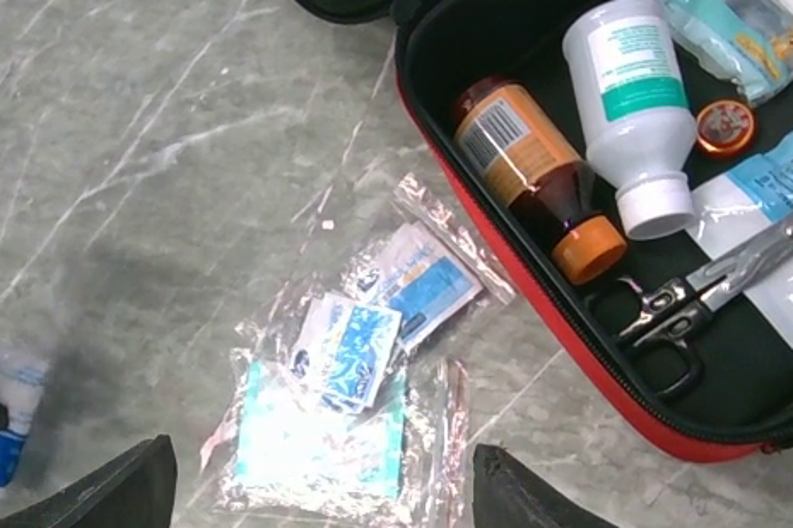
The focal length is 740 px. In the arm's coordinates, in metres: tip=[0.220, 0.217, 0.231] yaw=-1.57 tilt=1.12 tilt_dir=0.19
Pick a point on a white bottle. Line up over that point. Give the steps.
White bottle: pixel (638, 122)
Where the gripper would land: (509, 492)
Error right in the image ≈ 0.070 m
Error up in the image ≈ 0.149 m
Image right, in the arm's axes = (cos(yaw), sin(yaw)) = (cos(-1.57), sin(-1.57)) = (0.001, -1.000)
Image up, in the arm's axes = (-sin(yaw), cos(yaw)) = (1.000, 0.001)
Move = error right × image right + error up × image up = 0.070 × (0.001, -1.000) + 0.149 × (1.000, 0.001) = (0.149, -0.070) m
Goal = tip + move = (0.220, 0.217) + (0.149, -0.070) = (0.369, 0.147) m
Length of the move = √(0.149² + (-0.070)²) = 0.165 m
Lined up before moving (within 0.02 m)? 0.165 ≥ 0.02, so no
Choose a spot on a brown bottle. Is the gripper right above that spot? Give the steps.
Brown bottle: pixel (516, 147)
Where the gripper would land: (509, 492)
Error right in the image ≈ 0.020 m
Error up in the image ≈ 0.147 m
Image right, in the arm's axes = (cos(yaw), sin(yaw)) = (cos(-1.57), sin(-1.57)) = (0.001, -1.000)
Image up, in the arm's axes = (-sin(yaw), cos(yaw)) = (1.000, 0.001)
Move = error right × image right + error up × image up = 0.020 × (0.001, -1.000) + 0.147 × (1.000, 0.001) = (0.147, -0.020) m
Goal = tip + move = (0.220, 0.217) + (0.147, -0.020) = (0.367, 0.197) m
Length of the move = √(0.147² + (-0.020)²) = 0.148 m
Lined up (within 0.02 m)? 0.148 ≥ 0.02, so no
